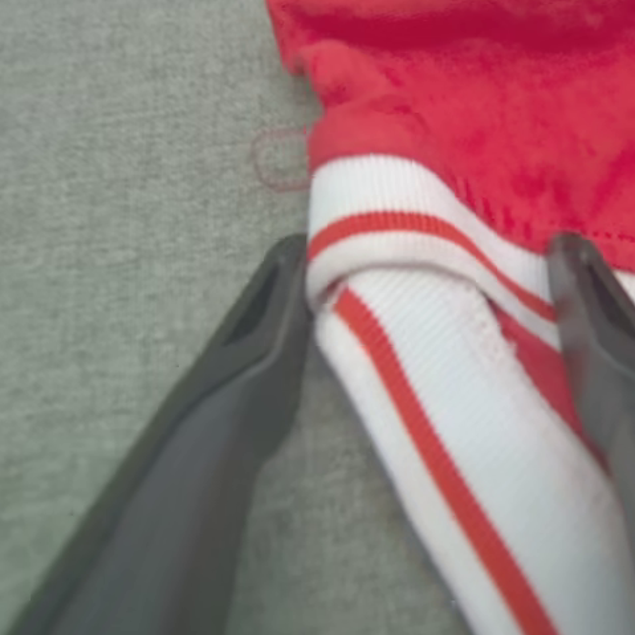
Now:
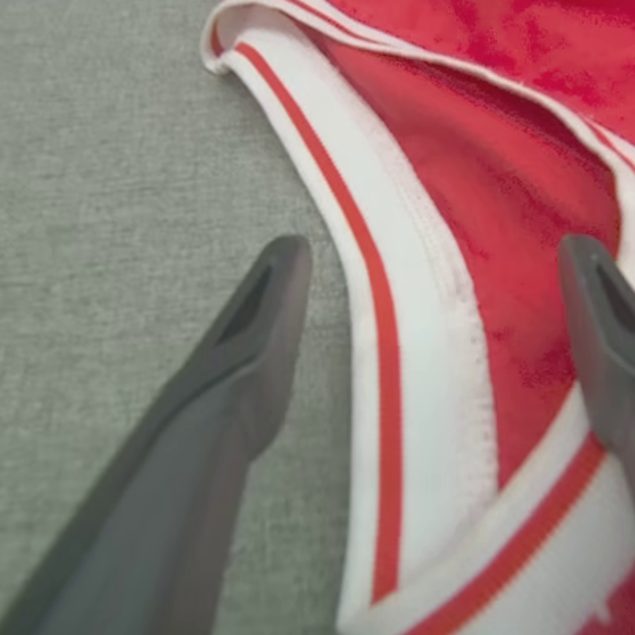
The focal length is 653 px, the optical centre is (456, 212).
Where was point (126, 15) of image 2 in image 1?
out of view
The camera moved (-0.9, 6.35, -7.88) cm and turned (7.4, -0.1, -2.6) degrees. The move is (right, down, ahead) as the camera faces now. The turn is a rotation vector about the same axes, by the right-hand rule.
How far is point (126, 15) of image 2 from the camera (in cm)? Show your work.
Match in image 1: out of view, so can't triangulate
Estimated depth ≈ 18.9 cm
